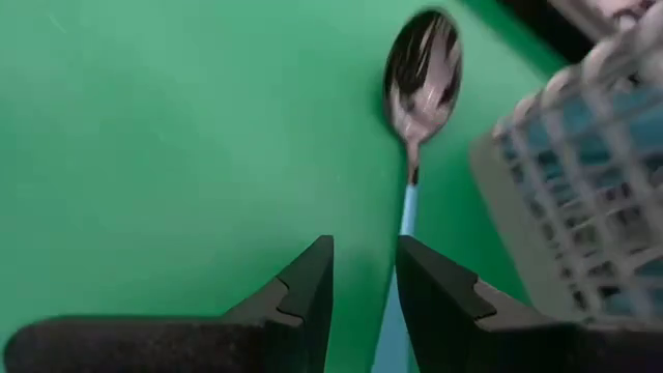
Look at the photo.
* **the spoon at (422, 73) lateral displacement from the jaws:** 2.3 cm right
* **remaining stroke from fingertips to the spoon at (422, 73):** 3.7 cm
* **required vertical TCP shift to the spoon at (422, 73), wrist frame:** 5.2 cm up
